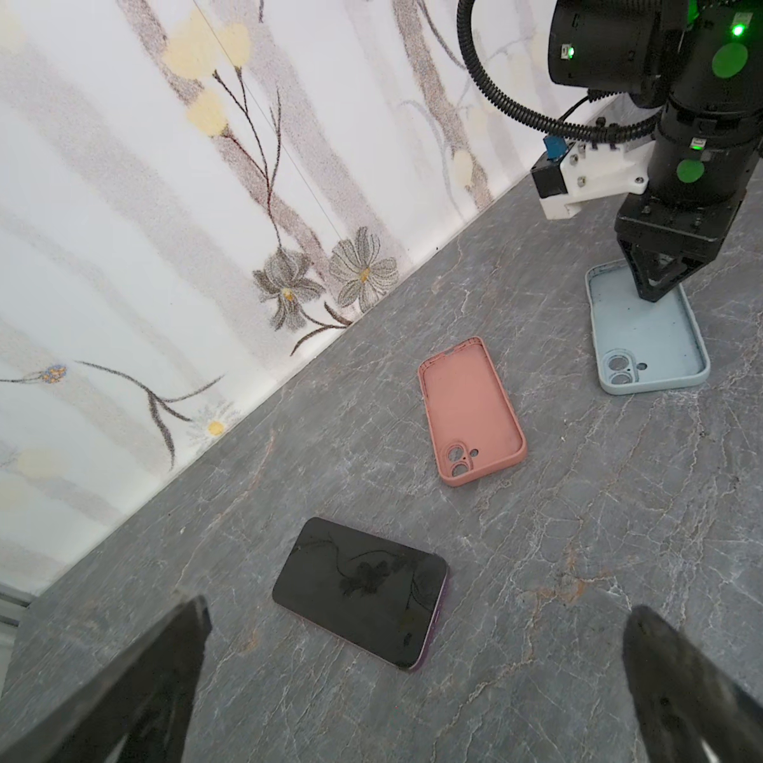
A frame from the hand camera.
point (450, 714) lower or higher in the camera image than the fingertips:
Lower.
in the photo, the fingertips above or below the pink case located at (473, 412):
Below.
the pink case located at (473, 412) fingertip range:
29.9cm.
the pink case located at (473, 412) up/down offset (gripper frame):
Down by 11.3cm.
